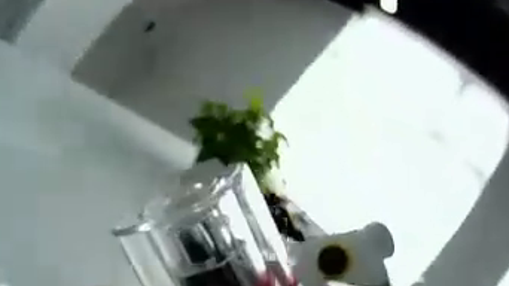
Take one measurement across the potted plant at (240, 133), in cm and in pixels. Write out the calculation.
Actual size ≈ 30.5 cm
Edge pixels: (195, 113), (279, 152)
Size in pixels = √((279 - 195)² + (152 - 113)²) = 93 px
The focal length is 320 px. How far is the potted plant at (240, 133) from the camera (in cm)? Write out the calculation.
Distance = focal length · actual size / size in pixels = 320 · 30.5 / 93 = 104.9 cm
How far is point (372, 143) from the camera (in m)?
2.135
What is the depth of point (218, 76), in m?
2.639
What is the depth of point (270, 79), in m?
2.489
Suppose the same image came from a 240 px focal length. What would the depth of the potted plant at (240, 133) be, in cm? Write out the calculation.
Distance = focal length · actual size / size in pixels = 240 · 30.5 / 93 = 78.7 cm
